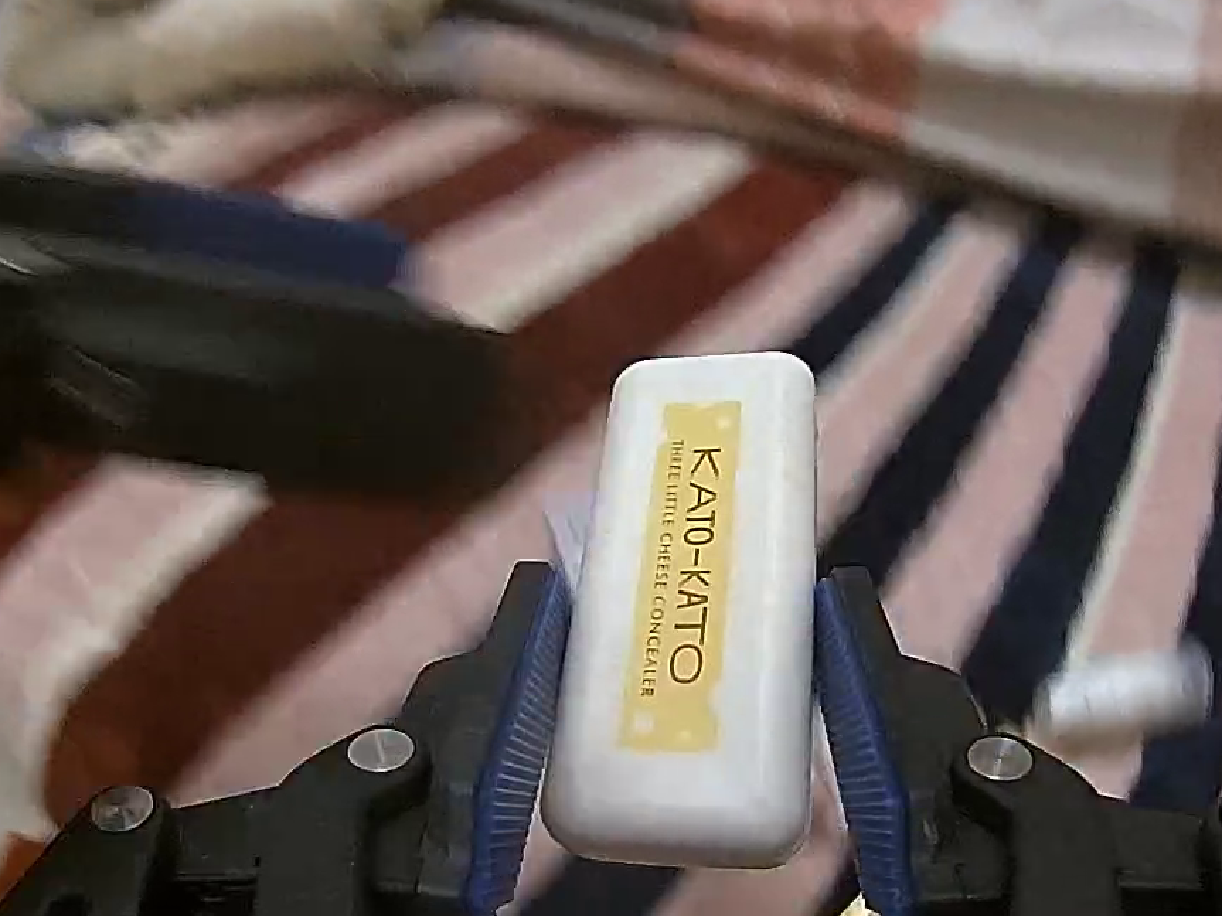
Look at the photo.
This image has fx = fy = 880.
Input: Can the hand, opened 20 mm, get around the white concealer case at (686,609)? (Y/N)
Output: N
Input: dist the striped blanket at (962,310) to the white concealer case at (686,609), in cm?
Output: 35.2 cm
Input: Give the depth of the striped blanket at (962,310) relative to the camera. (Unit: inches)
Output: 16.9 in
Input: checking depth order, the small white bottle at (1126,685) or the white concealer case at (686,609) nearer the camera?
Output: the white concealer case
